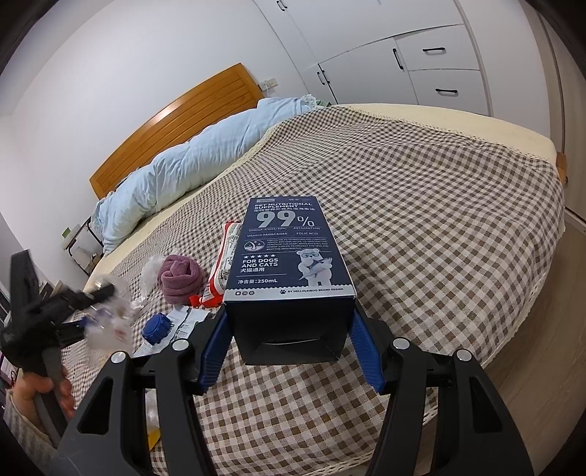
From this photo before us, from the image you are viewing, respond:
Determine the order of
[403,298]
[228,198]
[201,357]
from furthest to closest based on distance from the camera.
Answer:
[228,198], [403,298], [201,357]

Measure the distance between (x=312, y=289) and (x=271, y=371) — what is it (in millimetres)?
118

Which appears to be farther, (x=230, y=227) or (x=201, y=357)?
(x=230, y=227)

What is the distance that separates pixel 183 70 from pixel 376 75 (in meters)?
1.579

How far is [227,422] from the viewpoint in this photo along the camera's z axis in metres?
0.150

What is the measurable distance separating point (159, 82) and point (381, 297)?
2229 mm

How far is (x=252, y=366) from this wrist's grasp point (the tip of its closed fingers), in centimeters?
10.7

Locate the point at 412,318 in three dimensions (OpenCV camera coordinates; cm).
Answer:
(9.6, 6.0, 15.5)

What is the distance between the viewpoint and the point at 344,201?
32.4 centimetres

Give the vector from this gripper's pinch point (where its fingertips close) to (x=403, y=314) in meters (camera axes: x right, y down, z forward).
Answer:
(0.089, 0.021, 0.033)

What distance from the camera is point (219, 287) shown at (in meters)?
0.276

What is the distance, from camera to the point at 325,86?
1.497m

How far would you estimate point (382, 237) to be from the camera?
0.235m

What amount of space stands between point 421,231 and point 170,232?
660 millimetres

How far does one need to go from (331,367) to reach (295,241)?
0.105 metres

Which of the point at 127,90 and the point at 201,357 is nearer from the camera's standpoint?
the point at 201,357

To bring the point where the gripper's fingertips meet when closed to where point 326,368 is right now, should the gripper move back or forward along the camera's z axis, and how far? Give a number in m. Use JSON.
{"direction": "forward", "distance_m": 0.032}

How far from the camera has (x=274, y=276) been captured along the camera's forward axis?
0.385 feet

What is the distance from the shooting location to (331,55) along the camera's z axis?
1141mm

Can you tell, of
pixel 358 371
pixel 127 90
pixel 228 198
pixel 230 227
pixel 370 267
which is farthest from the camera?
pixel 127 90

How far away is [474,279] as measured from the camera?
14.5 cm

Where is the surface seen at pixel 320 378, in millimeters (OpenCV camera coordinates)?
(23, 107, 156)

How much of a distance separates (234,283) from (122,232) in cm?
131.0

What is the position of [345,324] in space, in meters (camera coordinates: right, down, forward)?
(0.028, 0.043, 0.111)

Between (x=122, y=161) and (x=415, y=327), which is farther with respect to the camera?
(x=122, y=161)

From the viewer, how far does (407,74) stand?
782mm

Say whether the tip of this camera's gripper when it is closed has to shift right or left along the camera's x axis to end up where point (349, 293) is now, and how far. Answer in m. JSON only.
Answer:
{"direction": "right", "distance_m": 0.026}
